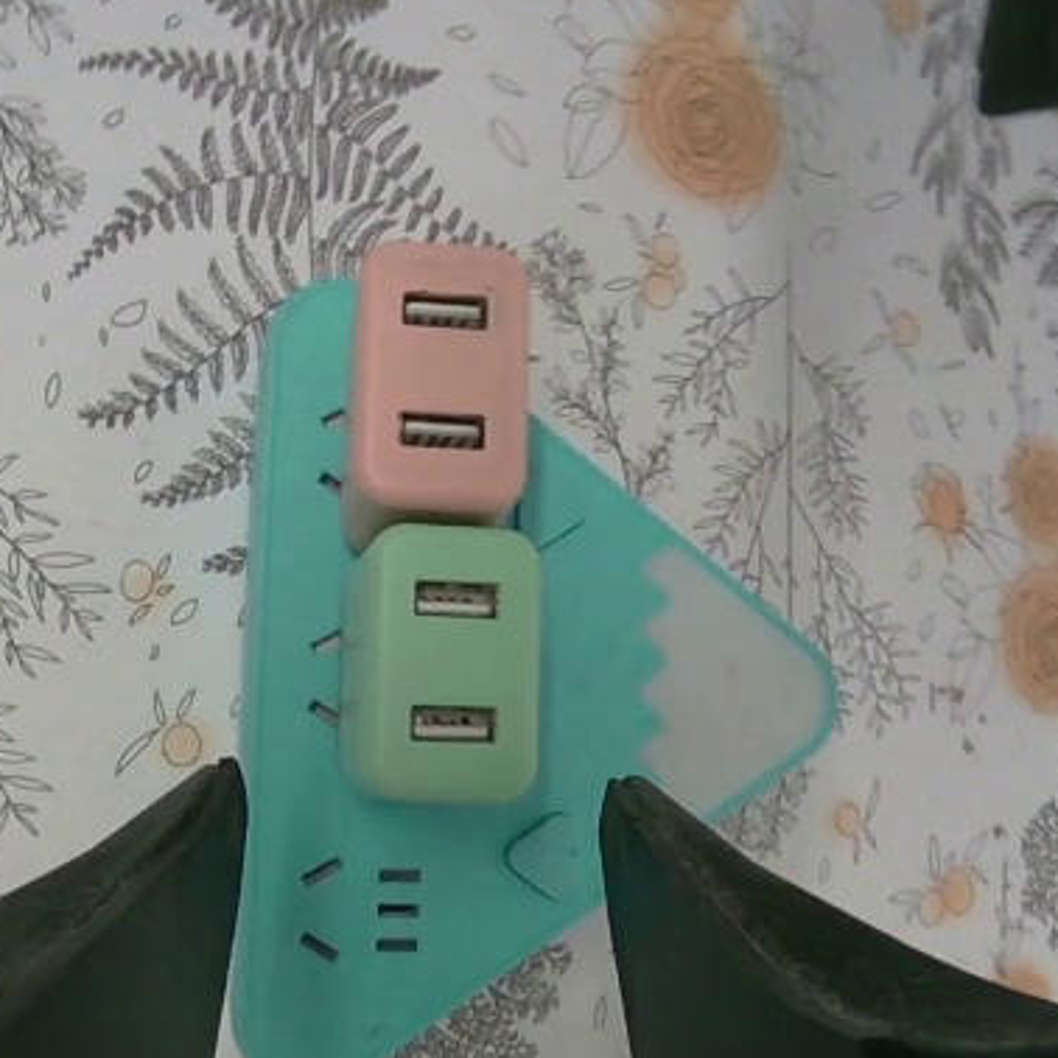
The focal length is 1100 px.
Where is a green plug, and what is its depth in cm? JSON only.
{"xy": [443, 597], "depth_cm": 16.0}
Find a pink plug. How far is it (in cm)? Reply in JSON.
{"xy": [438, 410], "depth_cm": 15.9}
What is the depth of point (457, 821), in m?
0.206
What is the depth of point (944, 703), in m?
0.296
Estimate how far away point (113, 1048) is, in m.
0.089
